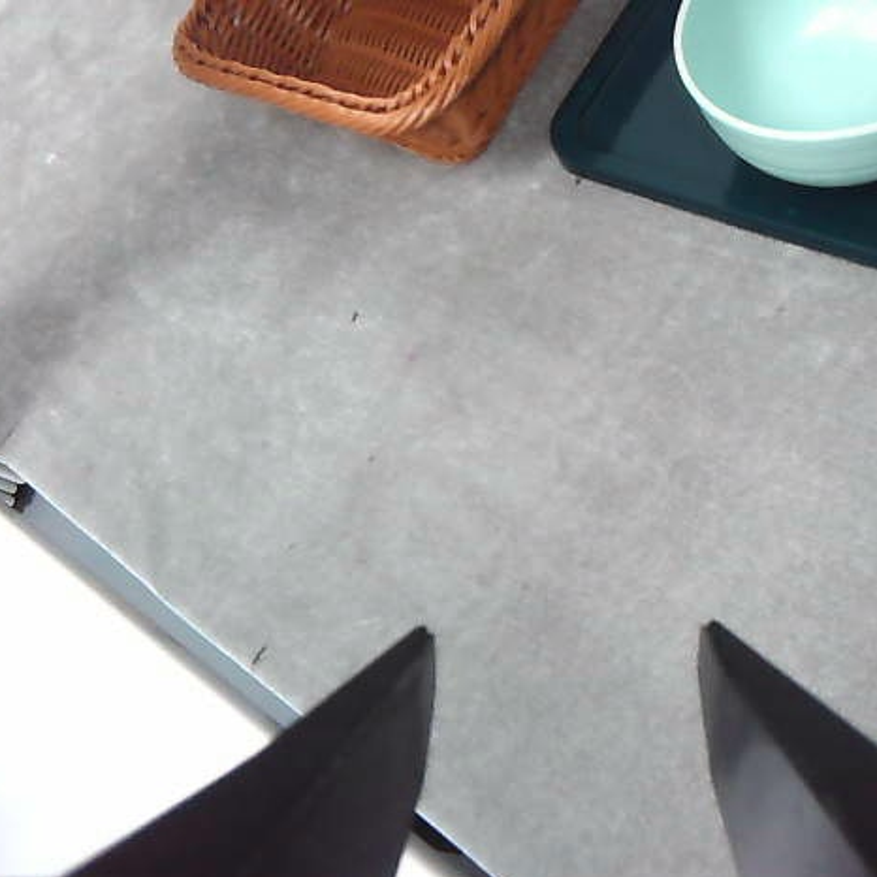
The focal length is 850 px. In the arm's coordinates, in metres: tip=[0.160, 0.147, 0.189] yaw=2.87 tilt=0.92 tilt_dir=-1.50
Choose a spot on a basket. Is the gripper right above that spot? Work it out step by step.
Basket: at (448, 102)
Where the gripper would land: (778, 779)
Offset right in the picture ≈ -0.094 m
Offset up in the picture ≈ 0.257 m
Picture right, in the arm's axes = (cos(yaw), sin(yaw)) = (cos(2.87), sin(2.87)) = (-0.963, 0.268)
Picture up, in the arm's axes = (-sin(yaw), cos(yaw)) = (-0.268, -0.963)
Move = offset right * picture right + offset up * picture up = -0.094 * (-0.963, 0.268) + 0.257 * (-0.268, -0.963) = (0.022, -0.273) m
Target = tip + move = (0.160, 0.147) + (0.022, -0.273) = (0.182, -0.126) m
Distance to move = sqrt(0.022^2 + (-0.273)^2) = 0.274 m
Lined up (within 0.02 m)? 0.274 >= 0.02, so no
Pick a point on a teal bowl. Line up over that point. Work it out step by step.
Teal bowl: at (830, 93)
Where the gripper would land: (778, 779)
Offset right in the picture ≈ 0.052 m
Offset up in the picture ≈ 0.261 m
Picture right, in the arm's axes = (cos(yaw), sin(yaw)) = (cos(2.87), sin(2.87)) = (-0.963, 0.268)
Picture up, in the arm's axes = (-sin(yaw), cos(yaw)) = (-0.268, -0.963)
Move = offset right * picture right + offset up * picture up = 0.052 * (-0.963, 0.268) + 0.261 * (-0.268, -0.963) = (-0.120, -0.237) m
Target = tip + move = (0.160, 0.147) + (-0.120, -0.237) = (0.040, -0.090) m
Distance to move = sqrt((-0.120)^2 + (-0.237)^2) = 0.266 m
Lined up already (within 0.02 m)? 0.266 >= 0.02, so no
